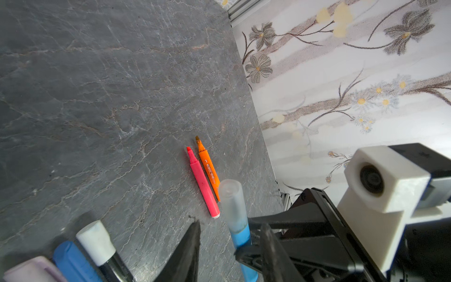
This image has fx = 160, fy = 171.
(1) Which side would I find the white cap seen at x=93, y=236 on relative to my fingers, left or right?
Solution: Left, no doubt.
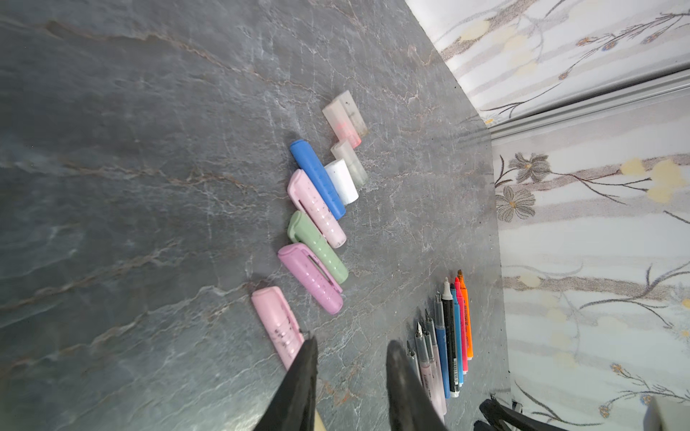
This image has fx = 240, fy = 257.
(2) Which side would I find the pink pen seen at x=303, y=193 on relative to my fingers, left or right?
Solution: Left, no doubt.
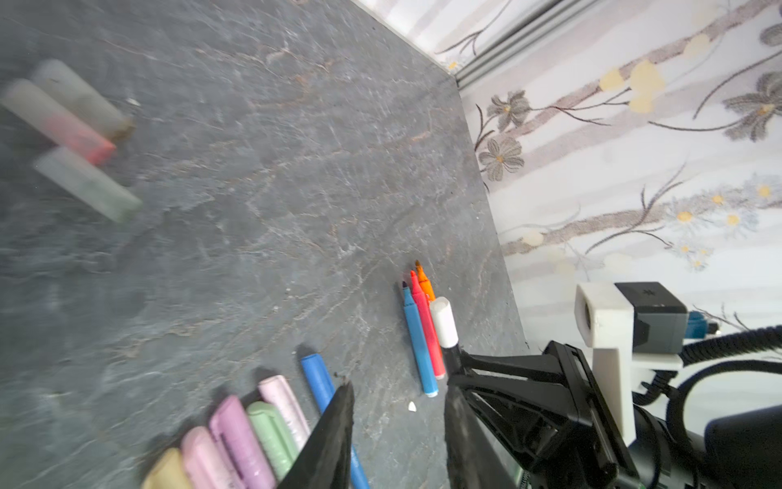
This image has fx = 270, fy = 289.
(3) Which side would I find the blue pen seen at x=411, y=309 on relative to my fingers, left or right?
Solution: Right, no doubt.
